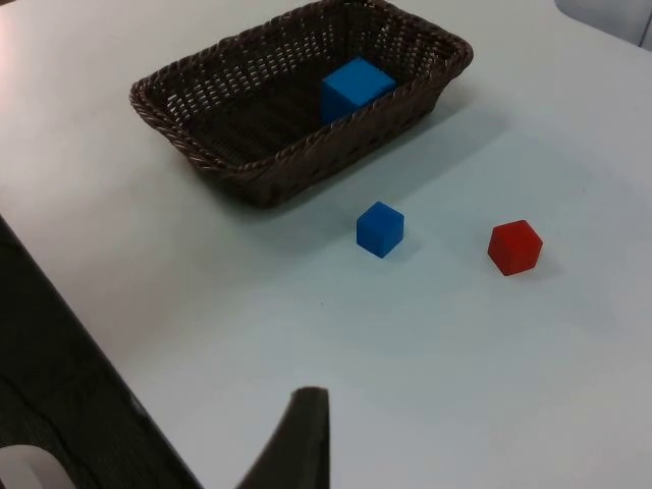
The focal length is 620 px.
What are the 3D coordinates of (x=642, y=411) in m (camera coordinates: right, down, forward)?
(0.213, 0.100, 0.421)

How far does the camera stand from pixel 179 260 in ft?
1.70

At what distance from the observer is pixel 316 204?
1.838ft

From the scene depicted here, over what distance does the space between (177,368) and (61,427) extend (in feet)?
2.99

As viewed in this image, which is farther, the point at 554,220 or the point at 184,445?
the point at 554,220

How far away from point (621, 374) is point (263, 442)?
0.25 meters

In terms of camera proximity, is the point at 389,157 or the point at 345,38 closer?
the point at 389,157

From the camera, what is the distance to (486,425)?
0.42 metres

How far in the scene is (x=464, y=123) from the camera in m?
0.63

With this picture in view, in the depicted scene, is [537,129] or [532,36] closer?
[537,129]

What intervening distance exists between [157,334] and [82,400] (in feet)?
2.95

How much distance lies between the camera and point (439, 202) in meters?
0.56

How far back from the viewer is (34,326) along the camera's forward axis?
1387 mm

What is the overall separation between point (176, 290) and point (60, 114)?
286 mm

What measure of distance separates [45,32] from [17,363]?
2.652ft

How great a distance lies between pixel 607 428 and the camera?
0.41 m

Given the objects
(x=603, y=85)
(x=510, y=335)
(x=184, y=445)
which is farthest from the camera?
(x=603, y=85)

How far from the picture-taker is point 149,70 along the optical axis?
708 mm

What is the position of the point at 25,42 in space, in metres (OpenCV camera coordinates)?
(-0.361, -0.266, 0.756)

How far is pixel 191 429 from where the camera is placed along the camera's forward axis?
1.372ft

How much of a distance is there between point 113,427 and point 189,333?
0.86 meters

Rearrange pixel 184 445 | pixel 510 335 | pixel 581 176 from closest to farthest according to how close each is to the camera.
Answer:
pixel 184 445
pixel 510 335
pixel 581 176

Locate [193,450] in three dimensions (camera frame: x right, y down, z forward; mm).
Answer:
(-86, 123, 408)
